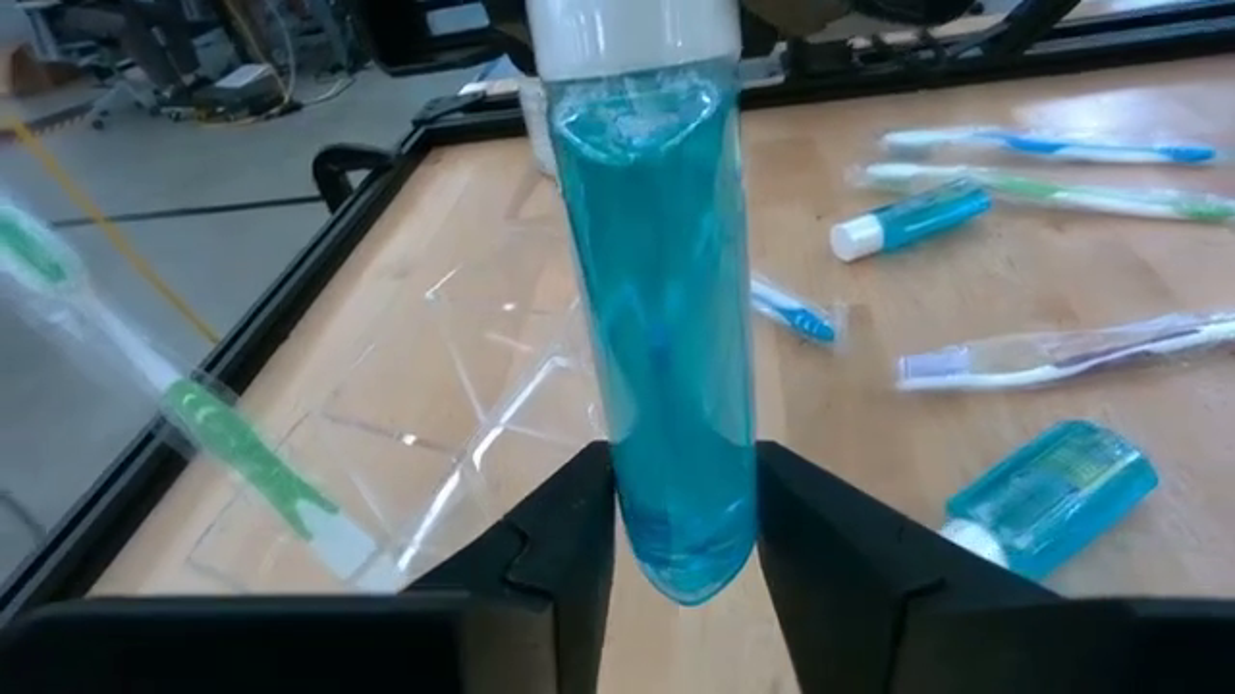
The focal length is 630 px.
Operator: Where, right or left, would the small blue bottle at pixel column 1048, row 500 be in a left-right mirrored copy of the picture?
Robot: Left
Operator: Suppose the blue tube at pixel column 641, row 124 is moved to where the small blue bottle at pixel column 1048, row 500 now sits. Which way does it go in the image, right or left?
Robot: Right
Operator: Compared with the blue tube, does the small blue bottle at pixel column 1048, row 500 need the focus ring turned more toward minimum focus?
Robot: No
